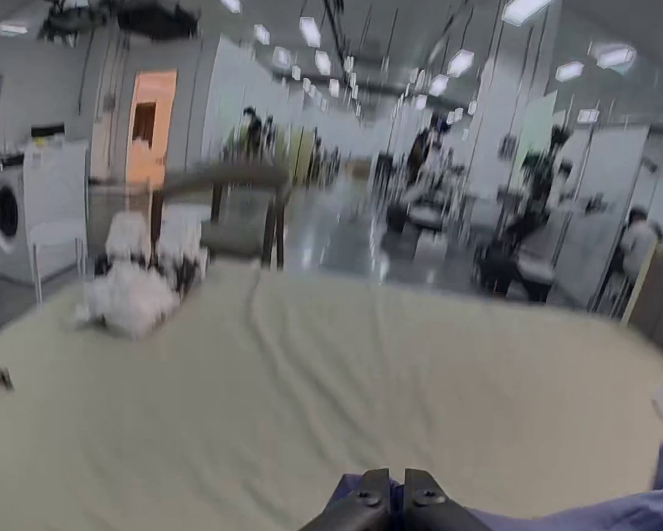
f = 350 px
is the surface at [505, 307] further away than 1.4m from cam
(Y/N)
N
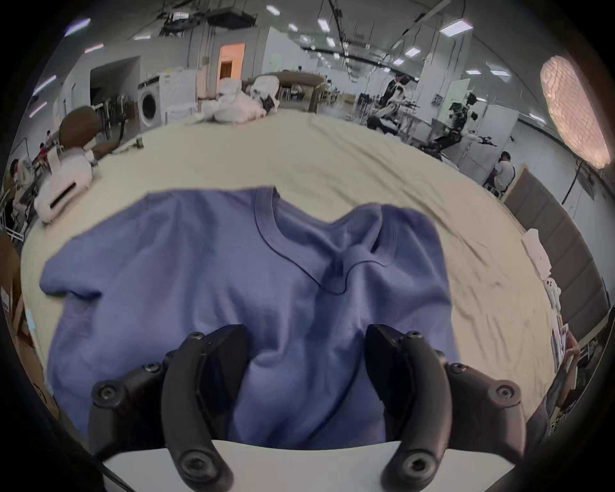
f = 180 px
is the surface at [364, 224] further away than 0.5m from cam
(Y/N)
N
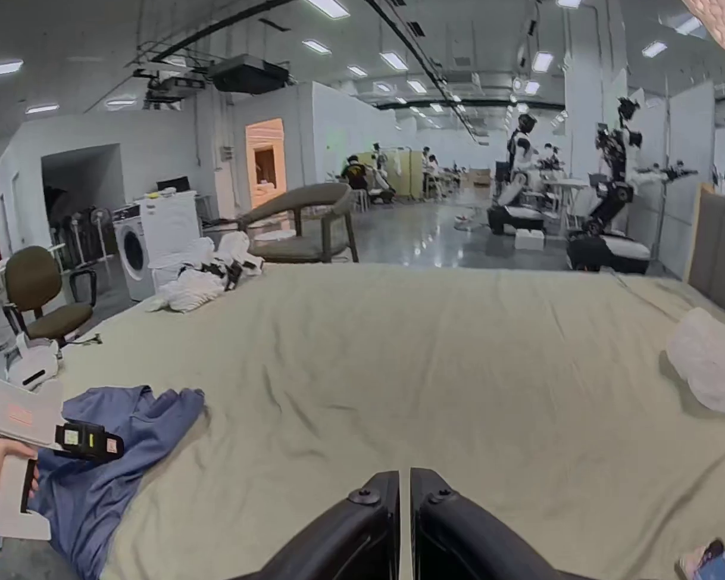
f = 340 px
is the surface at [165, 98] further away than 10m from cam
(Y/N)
N
